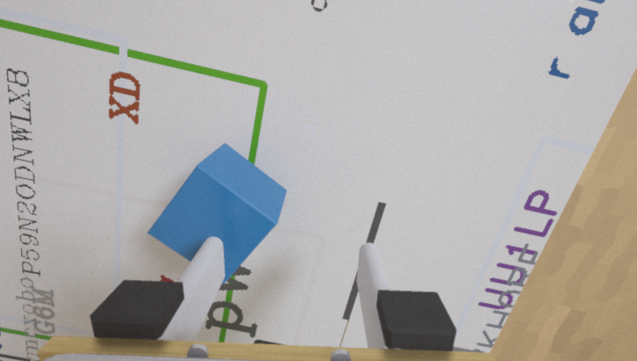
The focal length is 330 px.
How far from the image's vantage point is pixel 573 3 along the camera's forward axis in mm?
153

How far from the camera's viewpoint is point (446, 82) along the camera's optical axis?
16.5 cm

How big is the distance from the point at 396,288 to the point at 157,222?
0.14 metres

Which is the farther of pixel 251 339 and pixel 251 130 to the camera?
pixel 251 339

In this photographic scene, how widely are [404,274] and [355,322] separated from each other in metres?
0.05

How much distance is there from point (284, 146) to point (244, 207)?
1.86 inches

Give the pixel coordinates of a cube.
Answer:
(221, 209)

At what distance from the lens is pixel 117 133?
0.17 m

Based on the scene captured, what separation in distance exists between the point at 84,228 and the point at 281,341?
5.49 inches

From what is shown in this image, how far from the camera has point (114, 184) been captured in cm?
18.5

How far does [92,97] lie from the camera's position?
0.555 ft

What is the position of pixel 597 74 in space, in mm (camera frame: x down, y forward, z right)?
(-52, 163, 137)

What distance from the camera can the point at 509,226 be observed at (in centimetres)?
19.0

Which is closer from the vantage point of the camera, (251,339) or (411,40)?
(411,40)

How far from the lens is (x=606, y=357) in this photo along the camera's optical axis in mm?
1293

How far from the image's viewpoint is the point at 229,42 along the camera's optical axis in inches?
6.29

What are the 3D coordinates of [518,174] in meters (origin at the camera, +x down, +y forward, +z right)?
(-0.003, 0.180, 0.108)
